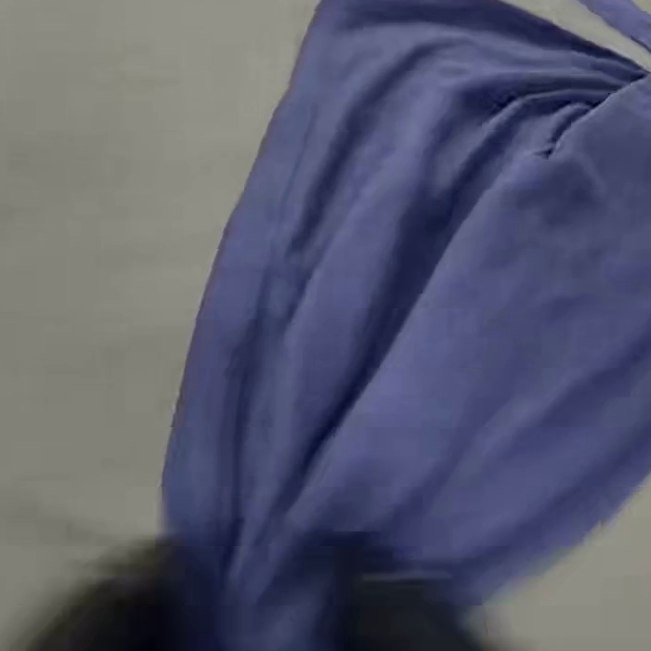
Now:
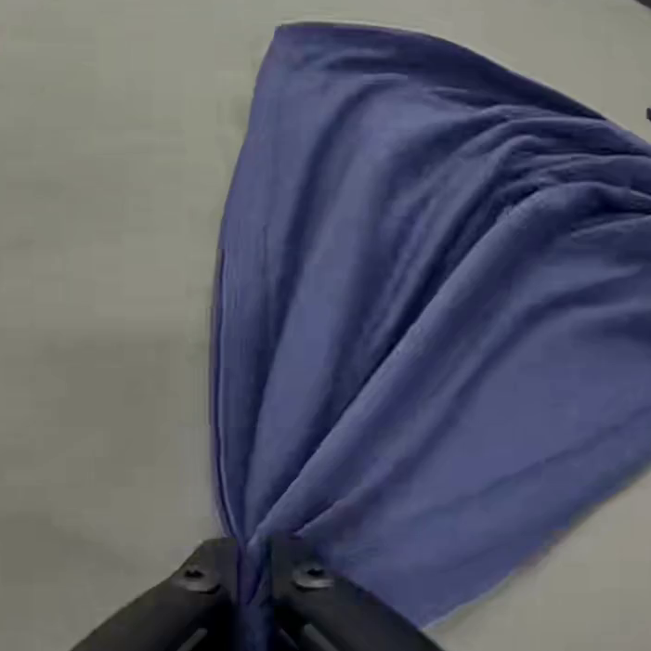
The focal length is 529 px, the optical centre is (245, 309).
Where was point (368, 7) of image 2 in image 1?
out of view
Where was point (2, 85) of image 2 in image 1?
[5, 86]
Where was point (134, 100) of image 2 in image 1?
[142, 86]
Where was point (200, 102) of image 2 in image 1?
[211, 80]
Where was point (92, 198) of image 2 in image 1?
[103, 193]
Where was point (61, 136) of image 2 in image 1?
[68, 131]
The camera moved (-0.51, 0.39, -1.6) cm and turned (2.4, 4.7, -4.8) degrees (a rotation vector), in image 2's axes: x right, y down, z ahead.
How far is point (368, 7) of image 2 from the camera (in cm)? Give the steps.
Match in image 1: out of view, so can't triangulate
Depth ~ 46.8 cm
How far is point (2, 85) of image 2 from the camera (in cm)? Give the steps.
Match in image 1: (5, 86)
Lens distortion: too large to triangulate
Depth ~ 30.7 cm
